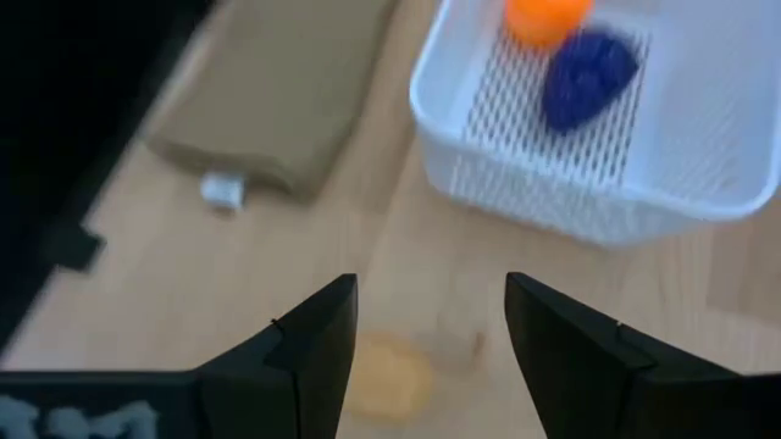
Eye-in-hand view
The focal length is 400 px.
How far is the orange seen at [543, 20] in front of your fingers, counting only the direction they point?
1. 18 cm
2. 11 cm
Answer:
1.
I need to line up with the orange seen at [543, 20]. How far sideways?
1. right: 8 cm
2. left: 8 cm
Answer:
1.
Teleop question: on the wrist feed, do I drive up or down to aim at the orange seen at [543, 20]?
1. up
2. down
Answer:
1.
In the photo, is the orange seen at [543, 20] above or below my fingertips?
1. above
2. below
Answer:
1.
